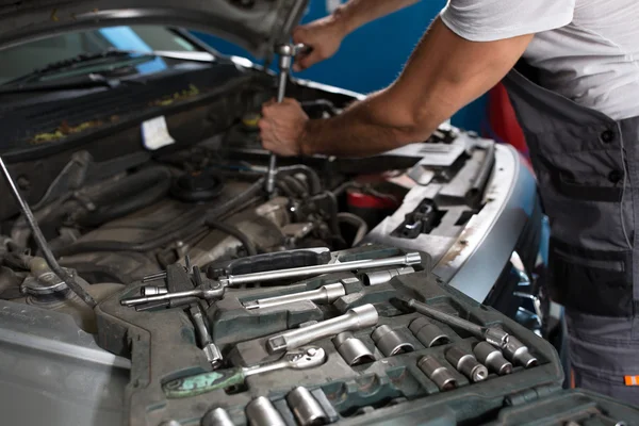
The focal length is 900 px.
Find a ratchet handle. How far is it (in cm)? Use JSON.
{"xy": [203, 382], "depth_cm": 98.0}
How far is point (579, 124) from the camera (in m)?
1.421
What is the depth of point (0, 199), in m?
1.448
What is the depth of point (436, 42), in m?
1.328
